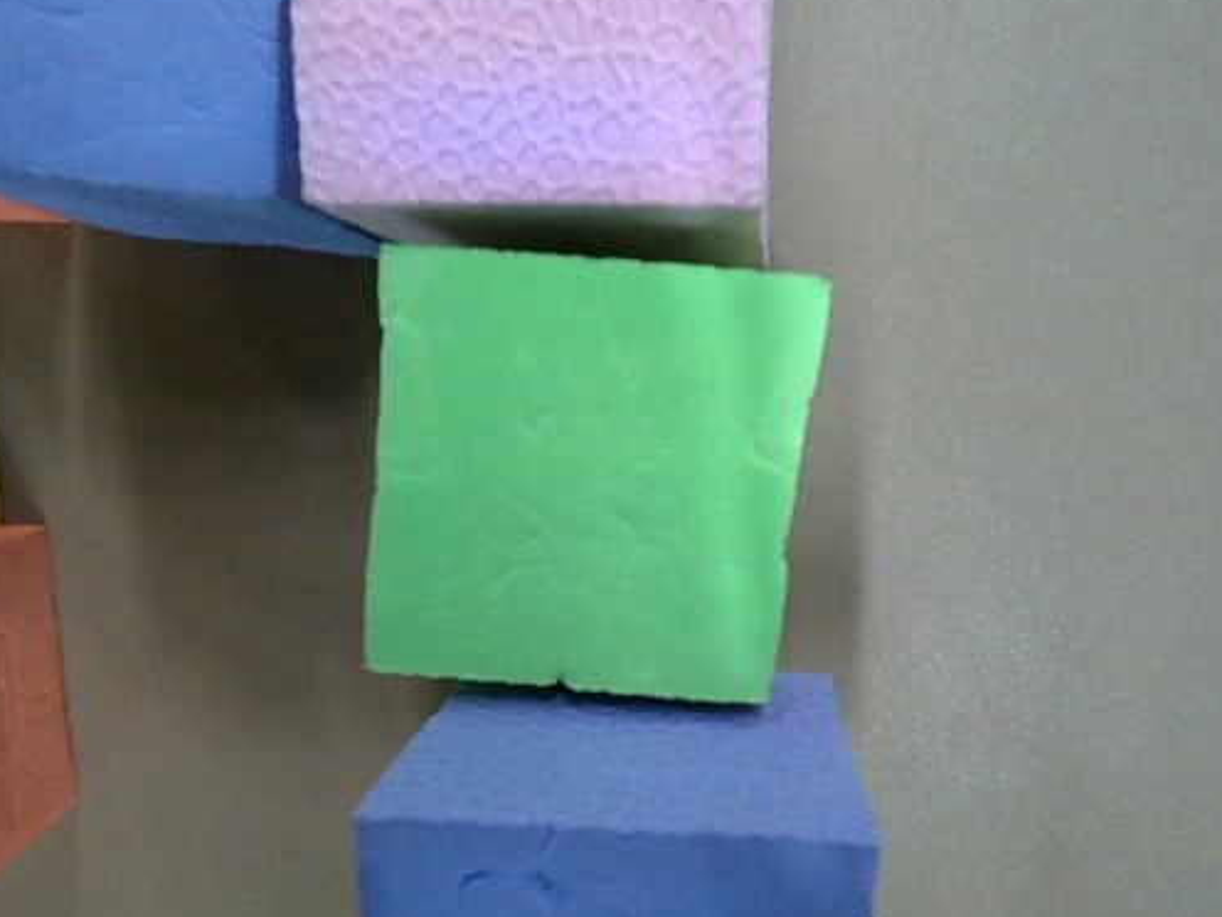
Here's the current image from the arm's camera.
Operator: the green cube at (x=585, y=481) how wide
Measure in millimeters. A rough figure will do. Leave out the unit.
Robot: 55
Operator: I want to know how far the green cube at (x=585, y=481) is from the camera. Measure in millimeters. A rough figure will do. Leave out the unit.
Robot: 124
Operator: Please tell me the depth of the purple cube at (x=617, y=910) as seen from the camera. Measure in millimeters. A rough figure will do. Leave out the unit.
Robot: 110
